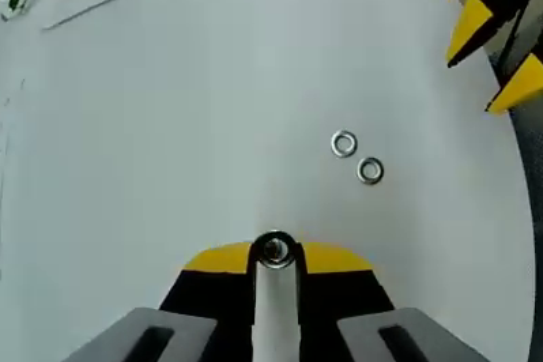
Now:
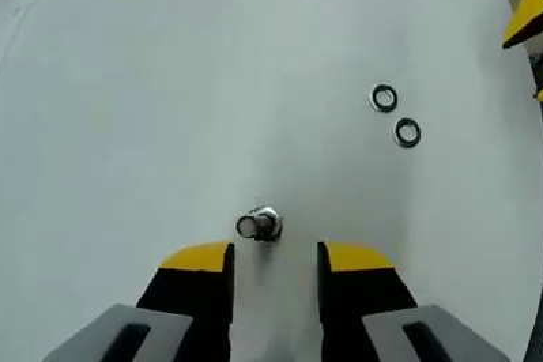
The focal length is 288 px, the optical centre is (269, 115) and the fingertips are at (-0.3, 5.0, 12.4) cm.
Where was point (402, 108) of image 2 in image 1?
[362, 150]
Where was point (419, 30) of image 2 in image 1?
[370, 65]
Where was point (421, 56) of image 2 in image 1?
[375, 92]
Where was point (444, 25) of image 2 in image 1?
[393, 52]
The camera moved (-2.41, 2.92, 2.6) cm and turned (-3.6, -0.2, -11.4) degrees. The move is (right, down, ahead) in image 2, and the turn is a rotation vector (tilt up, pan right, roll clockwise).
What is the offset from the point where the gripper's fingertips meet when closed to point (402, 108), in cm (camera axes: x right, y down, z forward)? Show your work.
Same point in image 1: (362, 150)
Lens distortion: too large to triangulate
Estimated depth ≈ 17.9 cm
Right of the camera ≈ 8.9 cm
Down from the camera ≈ -0.5 cm
Offset = (right, down, depth) − fingertips = (8.9, -0.5, 17.9) − (-0.3, 5.0, 12.4) = (9.2, -5.5, 5.5) cm
Between the fingers? no
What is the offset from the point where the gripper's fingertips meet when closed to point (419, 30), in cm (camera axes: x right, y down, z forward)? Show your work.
Same point in image 1: (370, 65)
Lens distortion: too large to triangulate
Estimated depth ≈ 19.9 cm
Right of the camera ≈ 11.9 cm
Down from the camera ≈ -6.7 cm
Offset = (right, down, depth) − fingertips = (11.9, -6.7, 19.9) − (-0.3, 5.0, 12.4) = (12.2, -11.7, 7.5) cm
Between the fingers? no
